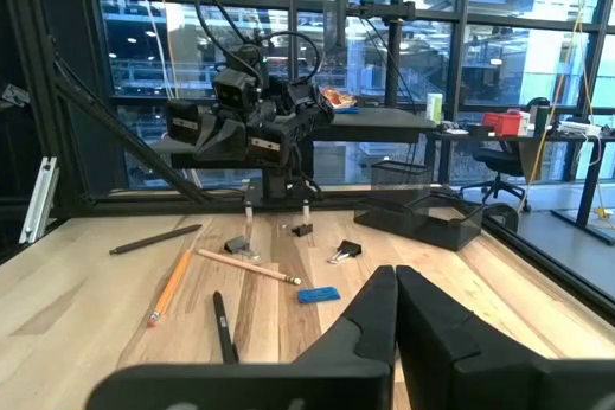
Query: If I want a cropped picture showing the blue eraser at 325,294 without the orange pencil at 170,289, should I cut from the left or right side?
A: left
B: right
Result: A
Query: If some code reports x(the blue eraser at 325,294) > x(the orange pencil at 170,289) for this photo, which way across the image, right or left, does its x-axis run?
A: right
B: left
Result: A
